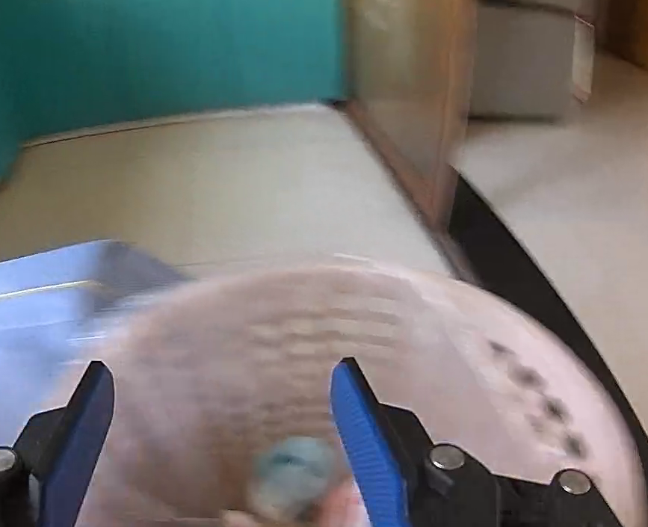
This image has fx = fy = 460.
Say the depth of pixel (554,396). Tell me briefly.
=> About 21.7 centimetres.
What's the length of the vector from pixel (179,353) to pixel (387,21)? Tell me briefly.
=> Around 123.9 centimetres, point to point.
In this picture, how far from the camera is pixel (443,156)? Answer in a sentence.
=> The camera is 103.0 centimetres from pixel (443,156).
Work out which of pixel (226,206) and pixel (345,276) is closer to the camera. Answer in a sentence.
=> Pixel (345,276) is closer.
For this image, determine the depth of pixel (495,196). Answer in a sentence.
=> I'd estimate 132.4 centimetres.
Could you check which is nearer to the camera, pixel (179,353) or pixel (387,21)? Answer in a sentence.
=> That would be pixel (179,353).
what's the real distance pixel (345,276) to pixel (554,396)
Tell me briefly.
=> About 13.8 centimetres.
